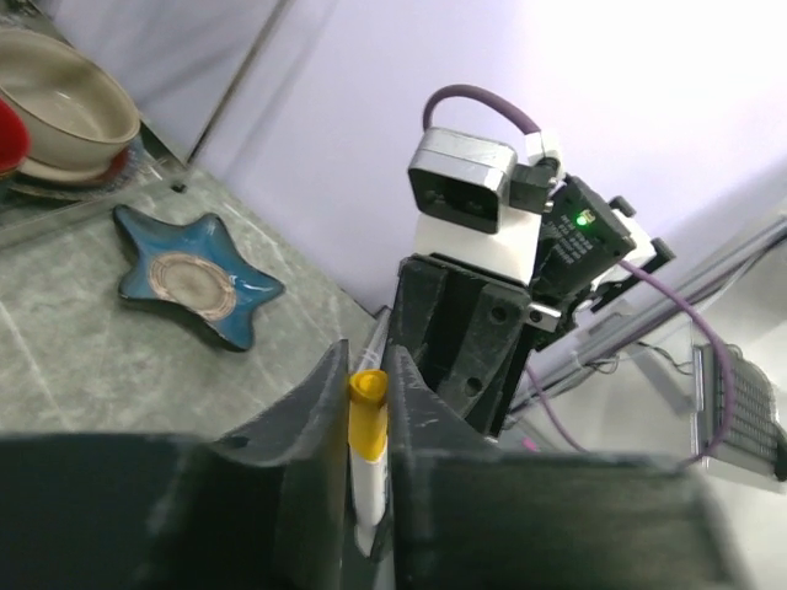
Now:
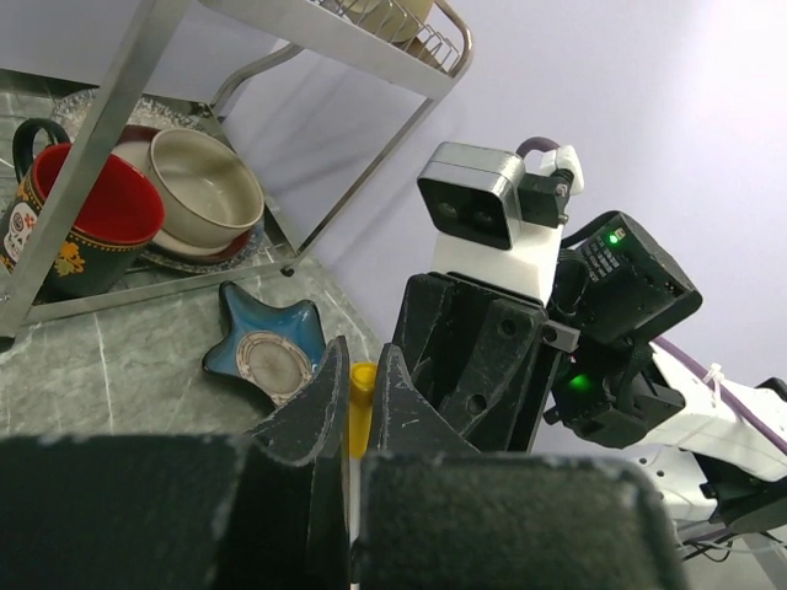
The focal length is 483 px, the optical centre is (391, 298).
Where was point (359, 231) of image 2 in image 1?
[246, 135]
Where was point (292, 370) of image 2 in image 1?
[211, 285]
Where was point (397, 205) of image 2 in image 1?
[280, 103]
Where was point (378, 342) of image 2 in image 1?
[290, 247]
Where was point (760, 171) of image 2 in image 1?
[619, 23]
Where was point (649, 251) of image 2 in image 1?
moved
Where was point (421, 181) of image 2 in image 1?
moved
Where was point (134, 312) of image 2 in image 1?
[21, 254]
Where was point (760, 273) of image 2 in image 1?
[625, 121]
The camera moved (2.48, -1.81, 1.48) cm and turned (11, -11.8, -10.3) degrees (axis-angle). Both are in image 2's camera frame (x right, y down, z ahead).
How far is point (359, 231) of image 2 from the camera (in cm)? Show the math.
In image 1: (246, 135)
Lens distortion: small
Without the rotation = (246, 135) rotated by (-11, 11.8, 10.3) degrees = (374, 224)
Disparity in x = 374 − 359 = 15 px
Pixels from centre = 374 − 391 = -17 px
Depth = (focal length × move right − pixels from centre × move ahead) ÷ disparity = (483 × 2.48 − (-17) × 1.48) ÷ 15 = (1197.84 − (-25.16)) ÷ 15 = 1223 ÷ 15 = 81.5 cm
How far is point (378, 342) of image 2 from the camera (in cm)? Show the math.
In image 1: (290, 247)
Lens distortion: small
Without the rotation = (290, 247) rotated by (-11, 11.8, 10.3) degrees = (393, 332)
Disparity in x = 393 − 378 = 15 px
Pixels from centre = 393 − 391 = 2 px
Depth = (focal length × move right − pixels from centre × move ahead) ÷ disparity = (483 × 2.48 − 2 × 1.48) ÷ 15 = (1197.84 − 2.96) ÷ 15 = 1194.88 ÷ 15 = 79.7 cm
